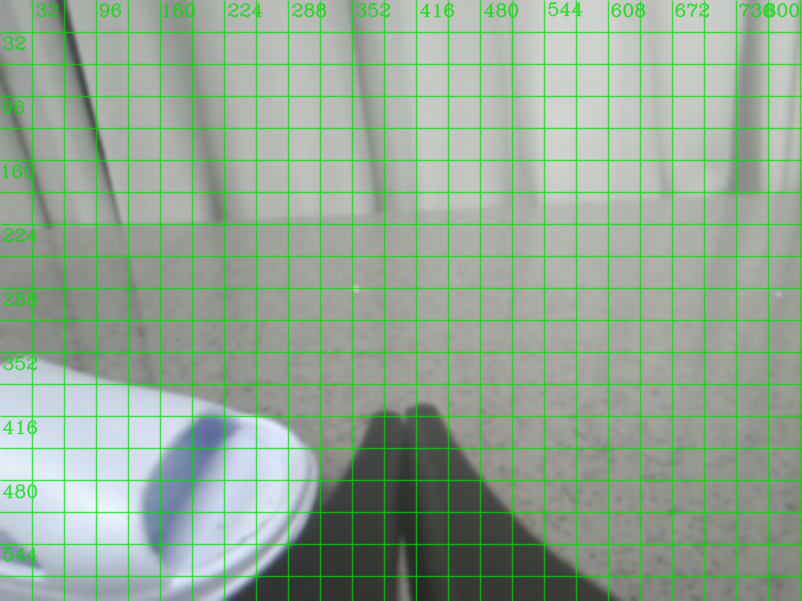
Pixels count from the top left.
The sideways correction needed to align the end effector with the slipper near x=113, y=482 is 0.09 m to the left.
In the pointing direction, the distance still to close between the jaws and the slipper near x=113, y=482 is 0.06 m.
